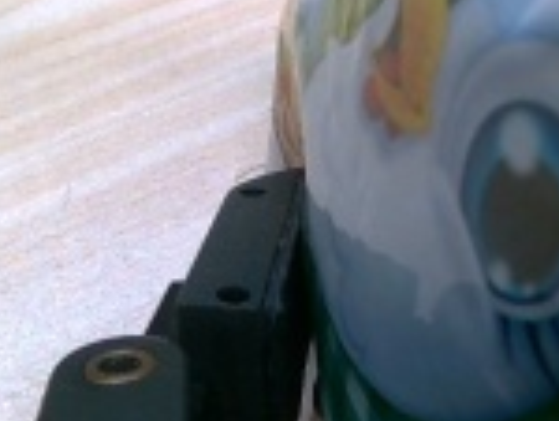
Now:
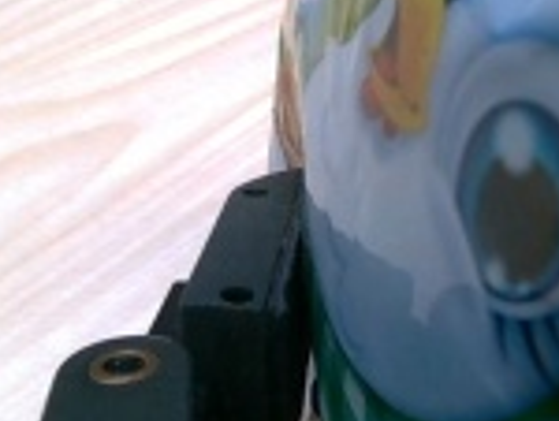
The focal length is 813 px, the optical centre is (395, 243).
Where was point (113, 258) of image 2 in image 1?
out of view
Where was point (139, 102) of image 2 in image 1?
out of view
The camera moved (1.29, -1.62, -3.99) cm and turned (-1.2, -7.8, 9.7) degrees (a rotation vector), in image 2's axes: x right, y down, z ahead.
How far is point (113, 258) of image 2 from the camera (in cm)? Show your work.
In image 1: out of view, so can't triangulate
Depth: about 18.3 cm
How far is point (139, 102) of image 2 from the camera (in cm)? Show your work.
In image 1: out of view, so can't triangulate
Depth: about 21.2 cm
